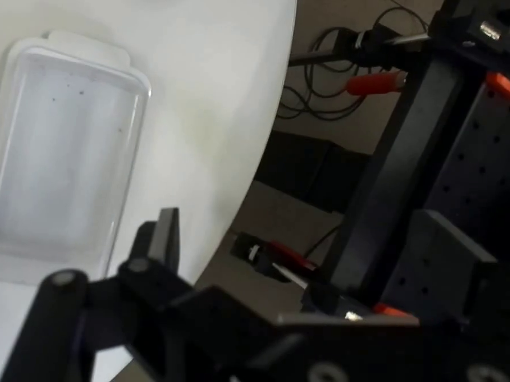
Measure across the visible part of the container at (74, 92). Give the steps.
Actual size ≈ 19.4 cm
Edge pixels: (32, 284), (87, 38)
Apparent size = √((87 − 32)² + (284 − 38)²) = 252 px
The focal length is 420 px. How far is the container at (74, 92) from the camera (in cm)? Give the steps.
Distance from the camera = focal length × actual size ÷ apparent size = 420 × 19.4 ÷ 252 = 32.3 cm
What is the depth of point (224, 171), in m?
0.370
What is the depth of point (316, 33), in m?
1.361
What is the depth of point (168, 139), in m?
0.349
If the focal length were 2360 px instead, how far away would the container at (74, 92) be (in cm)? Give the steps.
Distance from the camera = focal length × actual size ÷ apparent size = 2360 × 19.4 ÷ 252 = 181.7 cm
